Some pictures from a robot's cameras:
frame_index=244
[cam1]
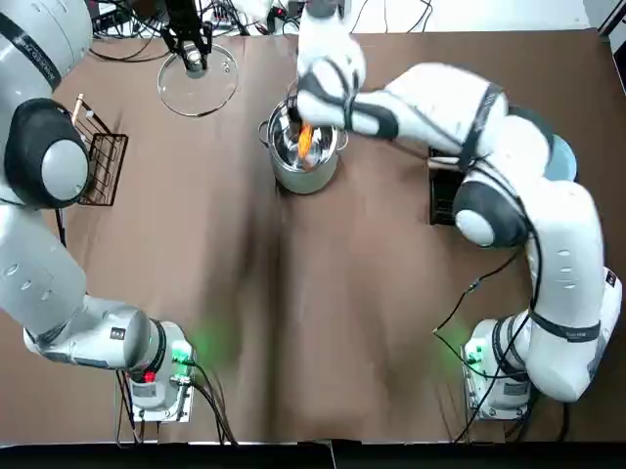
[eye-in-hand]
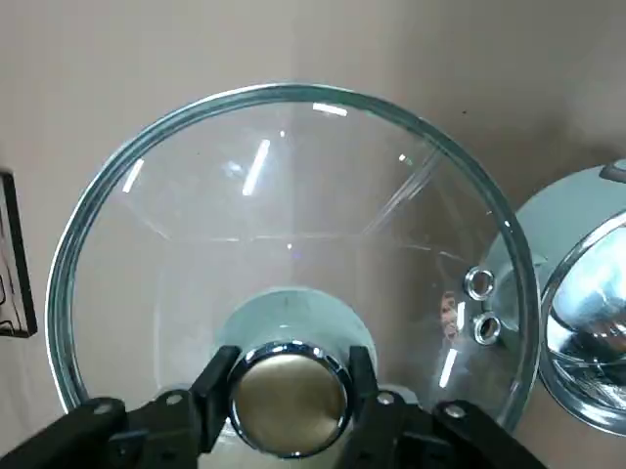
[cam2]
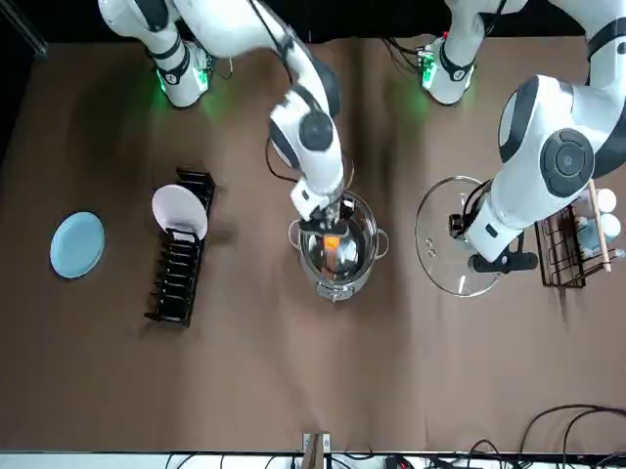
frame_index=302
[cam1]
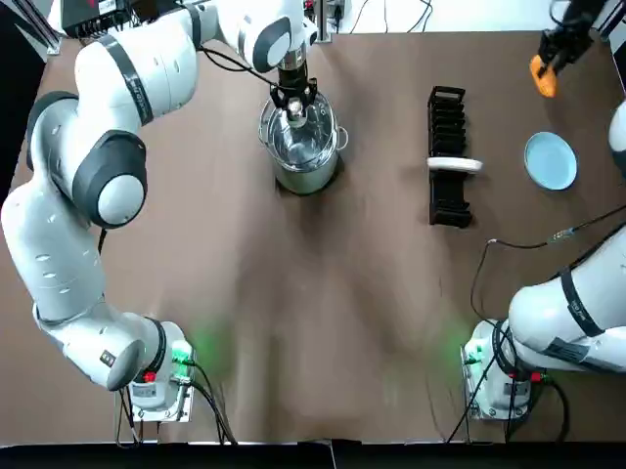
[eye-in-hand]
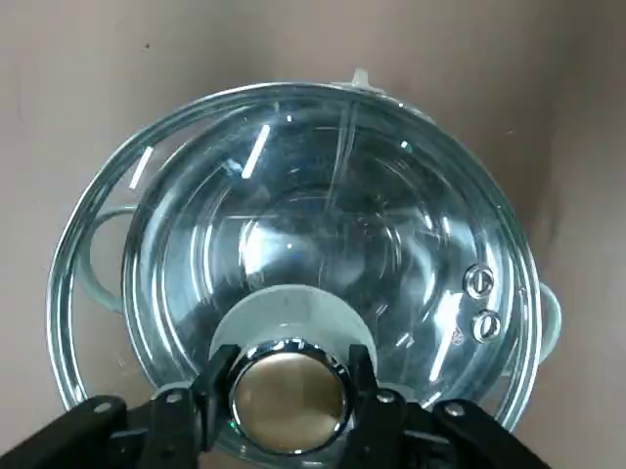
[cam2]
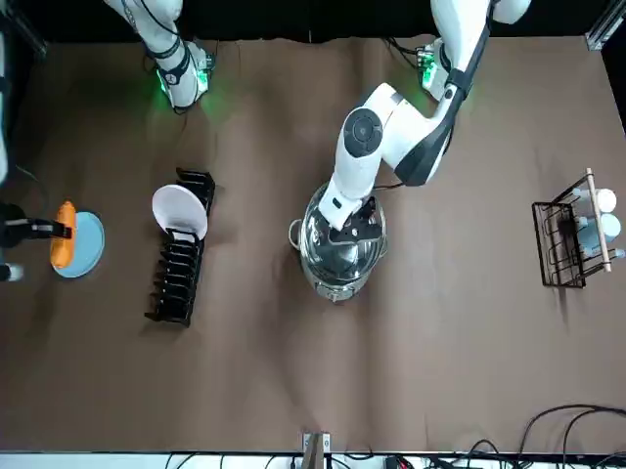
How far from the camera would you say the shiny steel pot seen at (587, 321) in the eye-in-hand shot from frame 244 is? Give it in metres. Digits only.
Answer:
0.365
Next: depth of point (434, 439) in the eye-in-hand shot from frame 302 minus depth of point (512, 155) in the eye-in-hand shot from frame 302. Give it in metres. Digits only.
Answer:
-0.244
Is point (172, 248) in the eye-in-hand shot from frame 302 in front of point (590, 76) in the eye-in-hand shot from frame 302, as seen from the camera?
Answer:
Yes
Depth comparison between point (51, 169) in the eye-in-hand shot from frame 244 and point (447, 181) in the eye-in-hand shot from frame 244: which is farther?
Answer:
point (51, 169) in the eye-in-hand shot from frame 244
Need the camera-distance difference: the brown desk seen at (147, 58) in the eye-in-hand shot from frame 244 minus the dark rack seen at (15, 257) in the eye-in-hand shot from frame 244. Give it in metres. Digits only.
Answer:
-0.084
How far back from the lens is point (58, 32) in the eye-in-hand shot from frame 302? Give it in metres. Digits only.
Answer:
0.321
